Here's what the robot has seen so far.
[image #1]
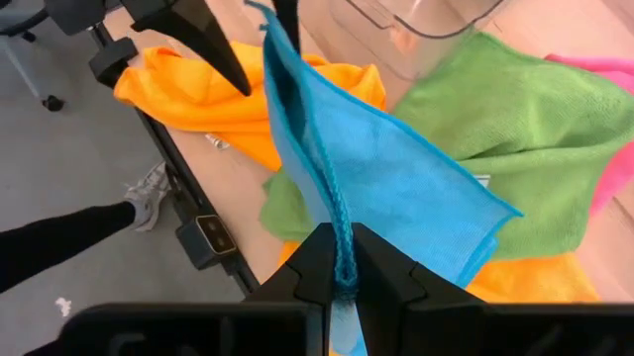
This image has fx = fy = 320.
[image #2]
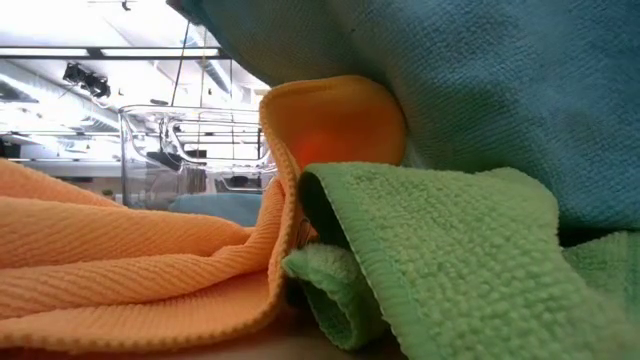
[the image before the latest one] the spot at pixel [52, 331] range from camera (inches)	50.3
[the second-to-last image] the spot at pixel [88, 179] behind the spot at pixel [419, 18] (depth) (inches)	38.2
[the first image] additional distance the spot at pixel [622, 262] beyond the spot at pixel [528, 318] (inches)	10.0
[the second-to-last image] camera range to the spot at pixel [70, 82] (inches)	53.5
